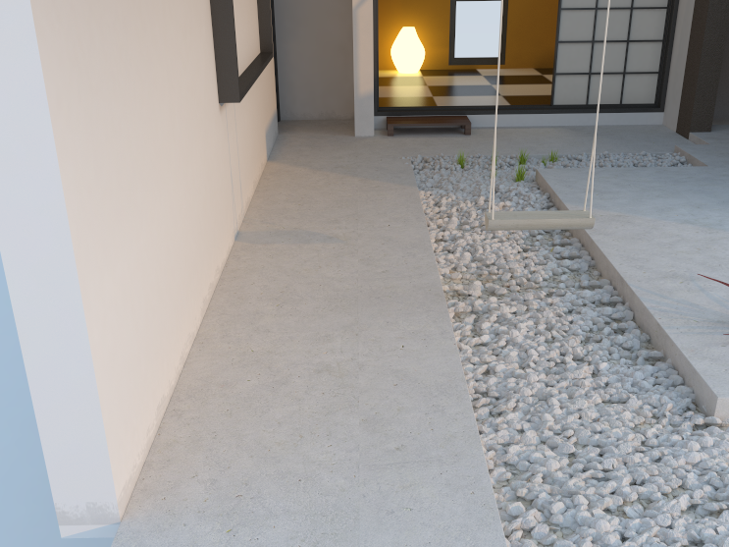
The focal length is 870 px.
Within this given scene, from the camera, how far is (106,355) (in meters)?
2.35

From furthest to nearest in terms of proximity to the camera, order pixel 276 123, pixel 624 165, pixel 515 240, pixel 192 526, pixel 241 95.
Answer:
1. pixel 276 123
2. pixel 624 165
3. pixel 515 240
4. pixel 241 95
5. pixel 192 526

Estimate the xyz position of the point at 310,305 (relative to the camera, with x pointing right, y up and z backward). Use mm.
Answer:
(-244, -147, -3928)

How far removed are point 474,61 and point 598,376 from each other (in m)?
7.65

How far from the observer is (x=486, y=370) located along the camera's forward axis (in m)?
3.40

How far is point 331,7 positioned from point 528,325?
5.02 metres

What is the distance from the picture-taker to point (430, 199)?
568 cm

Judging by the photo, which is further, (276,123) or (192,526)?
(276,123)

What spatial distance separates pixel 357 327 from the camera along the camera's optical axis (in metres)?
3.69

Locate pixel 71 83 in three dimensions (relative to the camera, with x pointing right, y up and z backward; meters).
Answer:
(-0.71, 0.45, -2.18)

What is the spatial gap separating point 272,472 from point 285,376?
2.19 feet

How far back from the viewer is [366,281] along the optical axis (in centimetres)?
421

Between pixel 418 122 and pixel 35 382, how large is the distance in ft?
18.5

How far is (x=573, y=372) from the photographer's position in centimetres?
326

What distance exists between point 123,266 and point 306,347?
1.10 metres

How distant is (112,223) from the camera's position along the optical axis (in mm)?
2475

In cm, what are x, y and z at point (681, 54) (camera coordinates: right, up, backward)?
(263, 180, -743)

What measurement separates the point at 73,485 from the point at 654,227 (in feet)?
11.5

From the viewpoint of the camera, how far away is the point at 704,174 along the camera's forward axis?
231 inches

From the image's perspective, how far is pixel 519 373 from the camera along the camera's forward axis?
3.30m

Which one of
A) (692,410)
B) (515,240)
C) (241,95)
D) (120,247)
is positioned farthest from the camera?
(515,240)

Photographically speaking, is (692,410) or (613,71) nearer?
(692,410)

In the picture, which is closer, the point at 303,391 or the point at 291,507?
the point at 291,507
